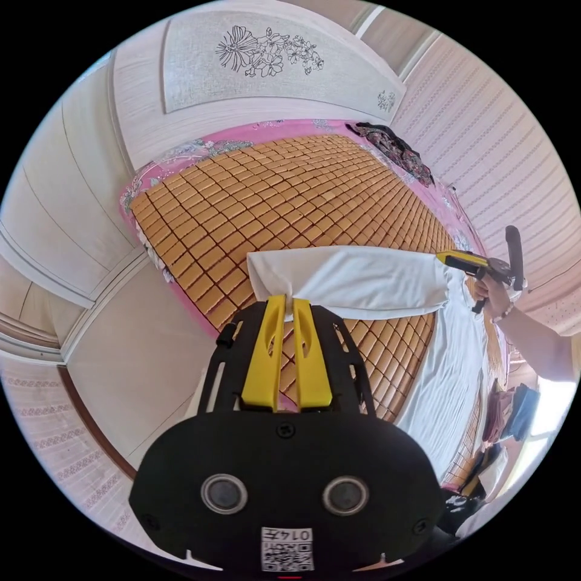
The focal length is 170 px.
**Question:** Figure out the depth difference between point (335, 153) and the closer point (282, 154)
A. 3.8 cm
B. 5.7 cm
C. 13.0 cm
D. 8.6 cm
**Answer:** D. 8.6 cm

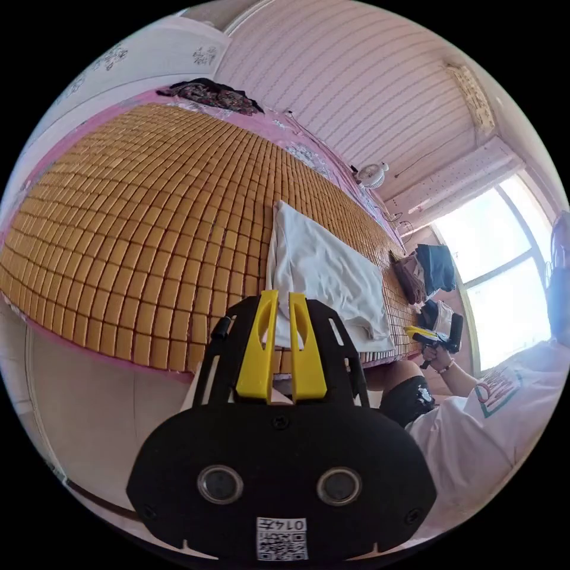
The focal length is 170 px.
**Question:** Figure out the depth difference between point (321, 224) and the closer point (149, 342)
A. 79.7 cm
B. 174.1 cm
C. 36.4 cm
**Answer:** C. 36.4 cm

